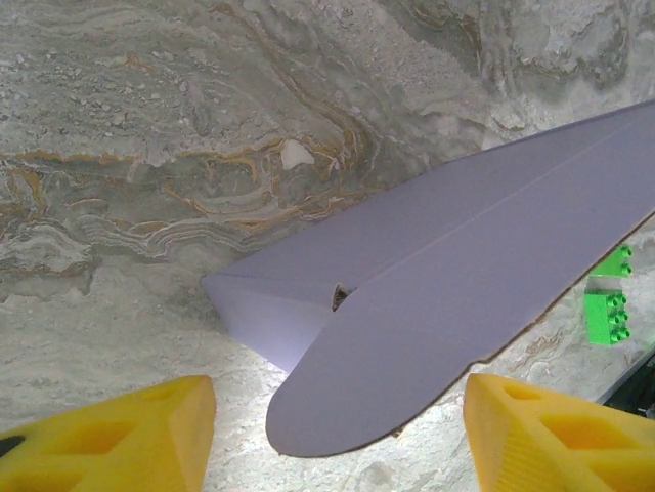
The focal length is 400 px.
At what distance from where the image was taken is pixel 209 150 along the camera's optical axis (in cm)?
22.1

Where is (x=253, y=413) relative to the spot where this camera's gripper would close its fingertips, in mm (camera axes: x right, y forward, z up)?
(-46, 132, -59)

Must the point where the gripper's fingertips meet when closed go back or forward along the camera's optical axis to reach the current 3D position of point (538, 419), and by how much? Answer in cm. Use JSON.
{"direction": "back", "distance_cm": 2.5}

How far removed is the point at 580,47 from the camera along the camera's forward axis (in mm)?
405

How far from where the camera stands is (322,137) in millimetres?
256

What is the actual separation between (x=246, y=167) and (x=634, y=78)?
476mm

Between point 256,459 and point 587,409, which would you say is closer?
point 587,409

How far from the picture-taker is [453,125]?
312 mm

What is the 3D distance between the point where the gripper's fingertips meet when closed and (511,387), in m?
0.037

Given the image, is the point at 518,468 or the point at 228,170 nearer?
the point at 518,468

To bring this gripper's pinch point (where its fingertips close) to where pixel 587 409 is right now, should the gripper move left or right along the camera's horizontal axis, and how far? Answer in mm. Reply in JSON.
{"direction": "right", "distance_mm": 44}

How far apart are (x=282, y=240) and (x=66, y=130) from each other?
0.396 ft

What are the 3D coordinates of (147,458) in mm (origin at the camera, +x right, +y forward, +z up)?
(-29, 63, -34)

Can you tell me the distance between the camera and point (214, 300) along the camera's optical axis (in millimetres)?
207

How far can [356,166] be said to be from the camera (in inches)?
10.52

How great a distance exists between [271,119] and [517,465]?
21.7 centimetres

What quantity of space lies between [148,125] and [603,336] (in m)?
0.414

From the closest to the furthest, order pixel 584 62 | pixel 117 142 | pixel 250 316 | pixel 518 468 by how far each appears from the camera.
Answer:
1. pixel 518 468
2. pixel 250 316
3. pixel 117 142
4. pixel 584 62

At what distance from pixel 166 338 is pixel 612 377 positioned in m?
0.427

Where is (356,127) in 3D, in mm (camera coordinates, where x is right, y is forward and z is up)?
(16, 269, 80)

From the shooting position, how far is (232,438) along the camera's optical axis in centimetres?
21.9

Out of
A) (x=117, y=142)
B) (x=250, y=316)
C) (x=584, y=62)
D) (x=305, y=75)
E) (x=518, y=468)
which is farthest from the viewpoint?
(x=584, y=62)

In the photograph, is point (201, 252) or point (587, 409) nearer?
point (587, 409)

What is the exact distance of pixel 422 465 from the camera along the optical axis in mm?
280

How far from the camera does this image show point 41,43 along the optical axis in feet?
0.611

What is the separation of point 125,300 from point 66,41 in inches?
5.04

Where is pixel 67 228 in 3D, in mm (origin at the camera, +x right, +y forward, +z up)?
(-125, 187, 9)
